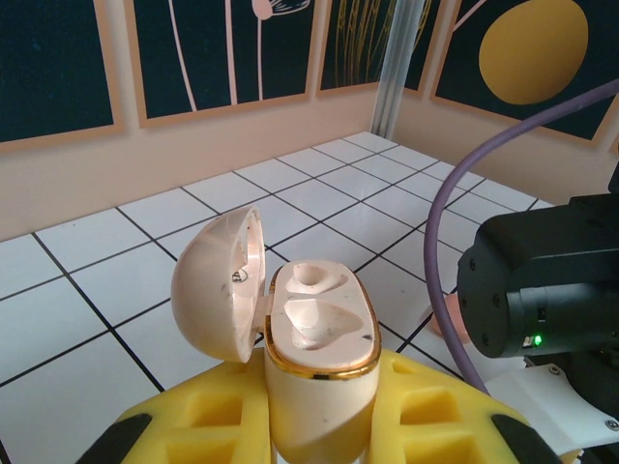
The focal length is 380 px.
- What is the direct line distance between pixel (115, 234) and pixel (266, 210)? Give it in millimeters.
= 201
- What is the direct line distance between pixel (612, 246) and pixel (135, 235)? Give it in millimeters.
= 460
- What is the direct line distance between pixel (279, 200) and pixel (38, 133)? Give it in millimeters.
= 308
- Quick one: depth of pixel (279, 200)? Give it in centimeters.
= 58.3
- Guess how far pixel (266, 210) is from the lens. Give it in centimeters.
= 55.7
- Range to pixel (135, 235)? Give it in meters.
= 0.469
